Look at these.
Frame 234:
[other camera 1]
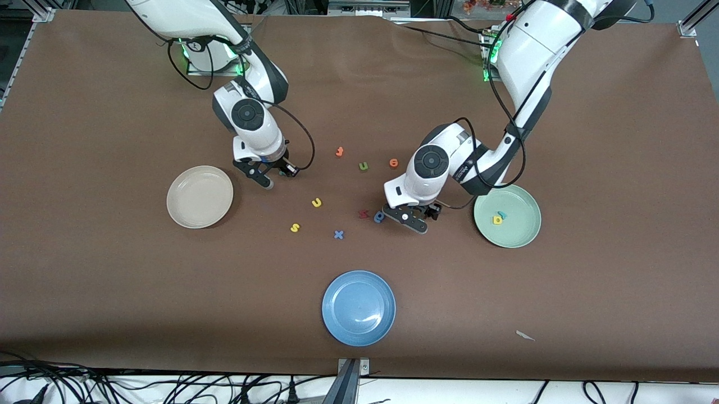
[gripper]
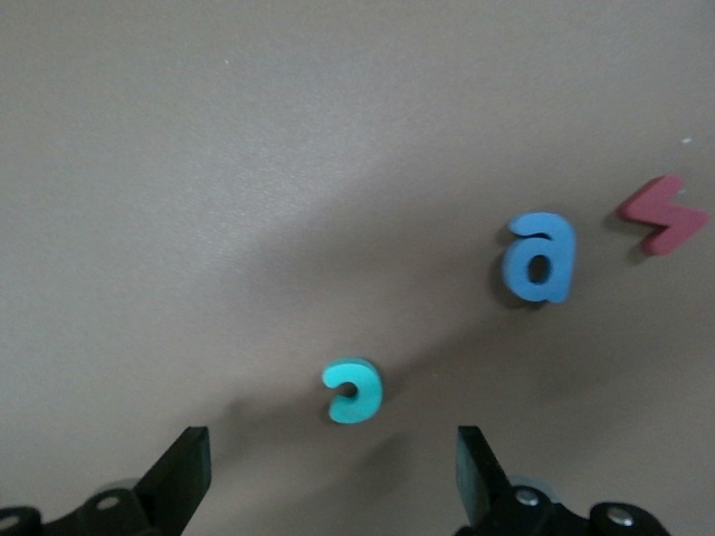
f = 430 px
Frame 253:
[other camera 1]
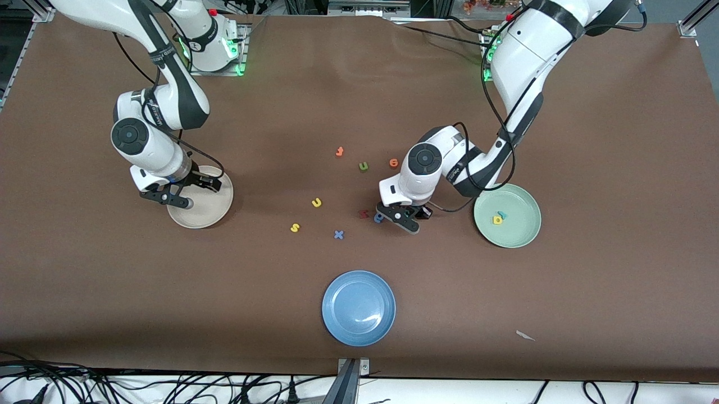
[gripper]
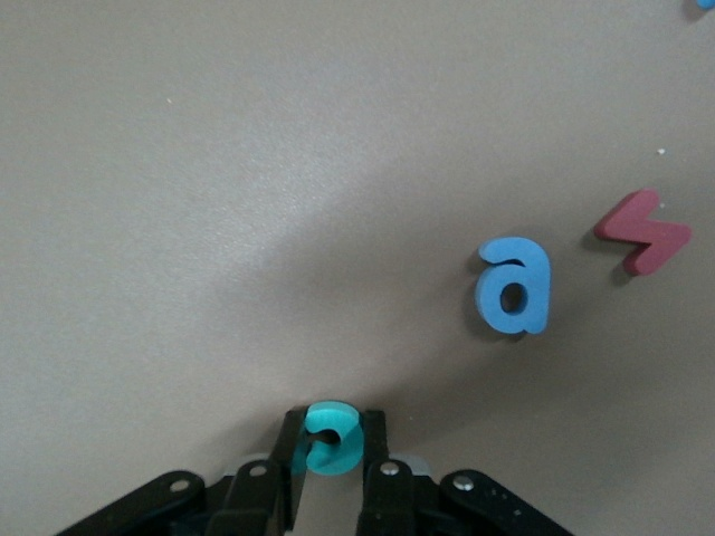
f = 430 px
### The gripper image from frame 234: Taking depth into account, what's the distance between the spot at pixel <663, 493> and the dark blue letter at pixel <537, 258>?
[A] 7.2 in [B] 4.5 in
B

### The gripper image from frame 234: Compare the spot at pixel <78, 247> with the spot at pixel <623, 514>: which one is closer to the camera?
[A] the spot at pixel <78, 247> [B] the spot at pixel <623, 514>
B

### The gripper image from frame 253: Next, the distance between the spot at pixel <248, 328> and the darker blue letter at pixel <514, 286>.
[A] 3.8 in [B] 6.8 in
A

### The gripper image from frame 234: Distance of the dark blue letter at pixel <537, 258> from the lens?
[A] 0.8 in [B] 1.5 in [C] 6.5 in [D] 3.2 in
C

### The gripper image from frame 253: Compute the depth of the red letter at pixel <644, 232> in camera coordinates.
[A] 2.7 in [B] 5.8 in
B

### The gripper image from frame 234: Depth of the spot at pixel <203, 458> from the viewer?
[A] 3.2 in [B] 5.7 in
B

